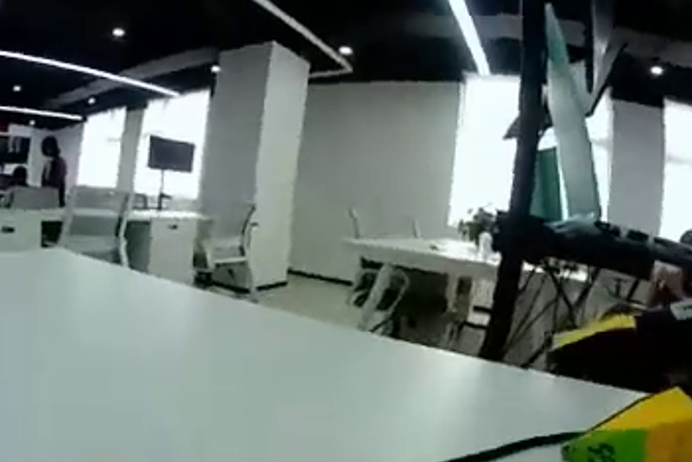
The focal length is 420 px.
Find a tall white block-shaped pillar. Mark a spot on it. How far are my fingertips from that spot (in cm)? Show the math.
Where the fingertips would meet: at (299, 439), depth ~ 12.4 cm
Tall white block-shaped pillar: at (261, 85), depth ~ 380.1 cm
Forward = object depth - fingertip depth = 380.1 - 12.4 = 367.7 cm
Right of the fingertips ~ -46.2 cm
Down from the fingertips ~ -196.7 cm
Distance = sqrt(forward**2 + right**2 + down**2) = sqrt(367.7**2 + (-46.2)**2 + (-196.7)**2) = 419.6 cm
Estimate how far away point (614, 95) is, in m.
3.299
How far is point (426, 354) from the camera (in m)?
0.389
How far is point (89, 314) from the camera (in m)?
0.392
